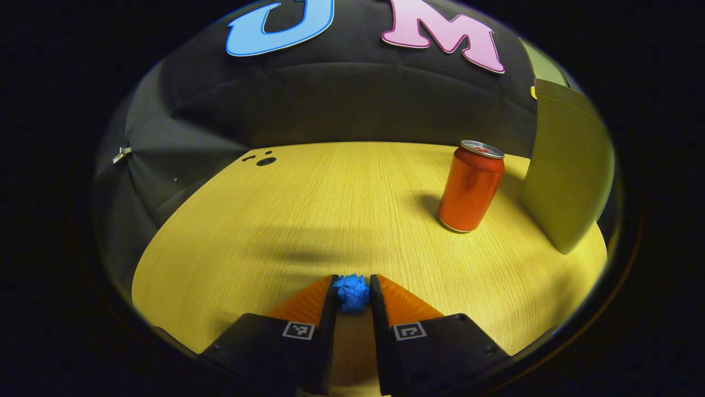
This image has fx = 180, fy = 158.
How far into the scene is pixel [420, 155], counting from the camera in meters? 0.403 m
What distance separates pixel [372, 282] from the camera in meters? 0.128 m
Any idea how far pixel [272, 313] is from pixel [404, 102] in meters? 0.486 m
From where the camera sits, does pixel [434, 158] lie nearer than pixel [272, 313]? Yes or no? No
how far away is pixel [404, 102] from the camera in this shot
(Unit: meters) 0.358 m
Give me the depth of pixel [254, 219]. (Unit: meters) 0.221 m
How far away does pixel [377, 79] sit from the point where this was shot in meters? 0.312 m
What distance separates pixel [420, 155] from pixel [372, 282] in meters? 0.376 m
